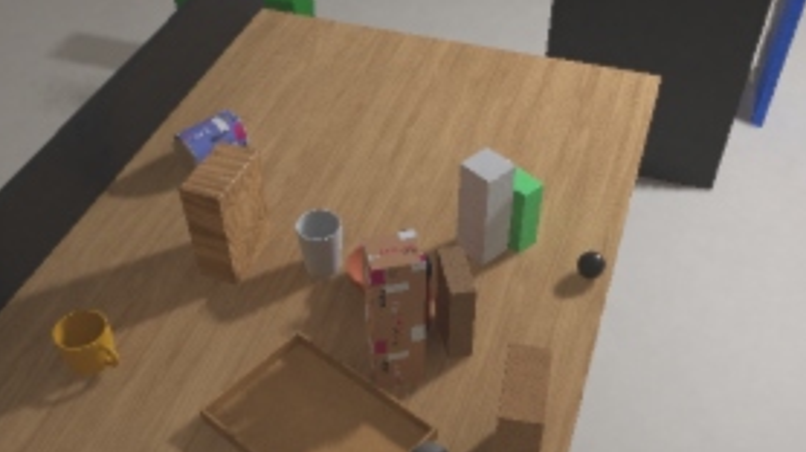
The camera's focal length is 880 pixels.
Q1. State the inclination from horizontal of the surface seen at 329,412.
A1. 0°.

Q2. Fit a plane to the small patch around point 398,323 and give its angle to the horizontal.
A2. 90°.

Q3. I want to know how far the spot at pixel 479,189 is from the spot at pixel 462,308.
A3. 19.9 centimetres.

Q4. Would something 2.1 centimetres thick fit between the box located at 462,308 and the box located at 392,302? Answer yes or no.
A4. Yes.

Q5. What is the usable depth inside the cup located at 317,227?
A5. 8.2 centimetres.

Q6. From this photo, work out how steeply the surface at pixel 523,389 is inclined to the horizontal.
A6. 0°.

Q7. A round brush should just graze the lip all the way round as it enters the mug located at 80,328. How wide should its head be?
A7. 6.7 centimetres.

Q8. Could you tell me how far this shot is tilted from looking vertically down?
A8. 48°.

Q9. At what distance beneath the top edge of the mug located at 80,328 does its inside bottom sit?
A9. 5.4 centimetres.

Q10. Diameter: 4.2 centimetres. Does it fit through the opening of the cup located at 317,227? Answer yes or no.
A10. Yes.

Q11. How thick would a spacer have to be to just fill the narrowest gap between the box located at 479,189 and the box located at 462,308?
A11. 10.0 centimetres.

